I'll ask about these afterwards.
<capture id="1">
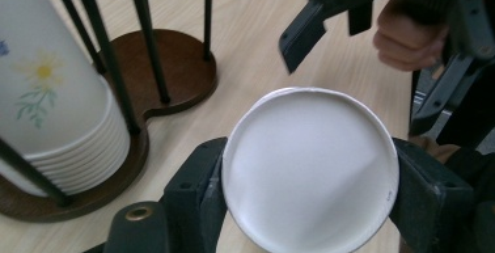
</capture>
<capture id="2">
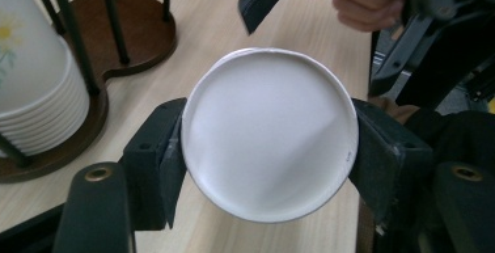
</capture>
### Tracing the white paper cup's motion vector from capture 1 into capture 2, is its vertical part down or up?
up

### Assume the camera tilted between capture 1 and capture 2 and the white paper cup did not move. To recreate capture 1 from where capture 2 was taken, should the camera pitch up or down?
up

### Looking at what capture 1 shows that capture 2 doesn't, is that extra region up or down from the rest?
up

